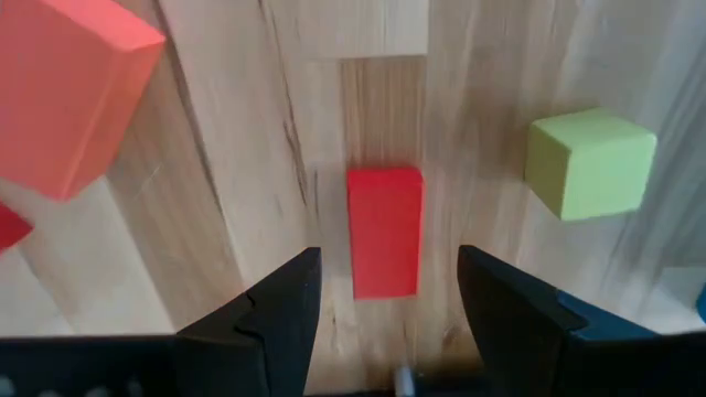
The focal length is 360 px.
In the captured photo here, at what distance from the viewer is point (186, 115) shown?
13.8 cm

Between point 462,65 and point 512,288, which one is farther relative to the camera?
point 462,65

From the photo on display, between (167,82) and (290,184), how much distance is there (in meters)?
0.061

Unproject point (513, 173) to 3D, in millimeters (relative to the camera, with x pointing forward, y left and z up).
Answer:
(158, -68, 12)

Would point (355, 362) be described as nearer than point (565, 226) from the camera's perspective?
No

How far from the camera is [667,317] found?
0.211m

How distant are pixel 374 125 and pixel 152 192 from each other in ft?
0.327

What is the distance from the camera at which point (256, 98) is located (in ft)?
0.448

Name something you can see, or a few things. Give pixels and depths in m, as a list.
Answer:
- deep red bar (385, 232): 0.152 m
- orange-red block (66, 89): 0.101 m
- yellow-green cube (589, 163): 0.121 m

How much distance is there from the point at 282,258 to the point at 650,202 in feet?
0.588

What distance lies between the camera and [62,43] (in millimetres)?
96

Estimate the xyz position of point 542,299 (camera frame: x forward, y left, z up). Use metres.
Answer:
(0.070, -0.036, -0.020)

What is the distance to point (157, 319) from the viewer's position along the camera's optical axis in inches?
7.46

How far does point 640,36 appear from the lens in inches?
5.21

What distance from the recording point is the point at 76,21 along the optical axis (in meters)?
0.094

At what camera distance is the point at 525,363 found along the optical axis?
2.76 inches

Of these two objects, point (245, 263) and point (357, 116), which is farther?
point (245, 263)

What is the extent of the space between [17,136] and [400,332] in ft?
0.613
